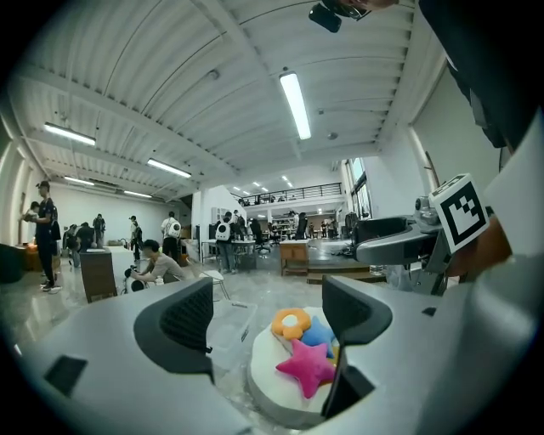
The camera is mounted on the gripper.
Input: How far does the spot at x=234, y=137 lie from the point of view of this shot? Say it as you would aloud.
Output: Eight feet.
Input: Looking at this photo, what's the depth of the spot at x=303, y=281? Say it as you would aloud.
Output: Eight feet.
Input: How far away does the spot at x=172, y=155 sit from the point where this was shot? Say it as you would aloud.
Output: Eight feet.
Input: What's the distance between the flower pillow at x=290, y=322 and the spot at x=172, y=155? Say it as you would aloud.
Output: Twelve feet.
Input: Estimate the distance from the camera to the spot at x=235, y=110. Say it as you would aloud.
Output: Five feet.
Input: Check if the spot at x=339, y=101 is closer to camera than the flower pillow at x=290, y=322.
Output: No.
